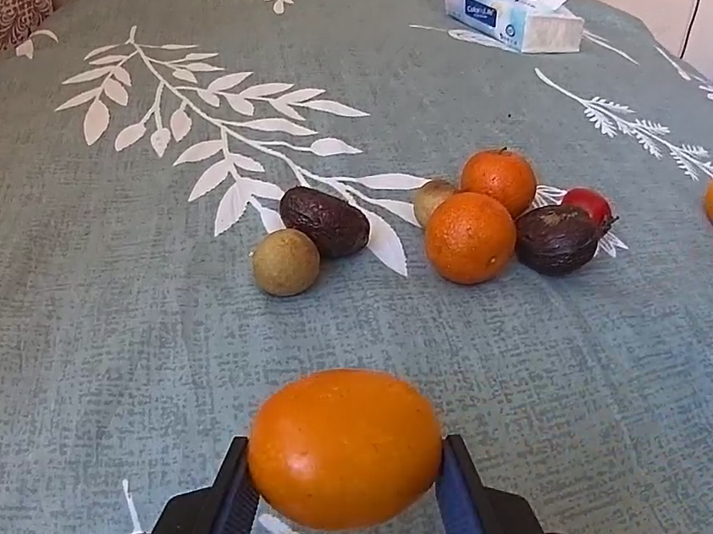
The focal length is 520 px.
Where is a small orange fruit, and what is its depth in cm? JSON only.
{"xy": [505, 176], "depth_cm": 23.9}
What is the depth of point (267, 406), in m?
0.11
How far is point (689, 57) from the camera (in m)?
1.26
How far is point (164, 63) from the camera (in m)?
0.35
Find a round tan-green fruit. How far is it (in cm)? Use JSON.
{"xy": [289, 256], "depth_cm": 19.5}
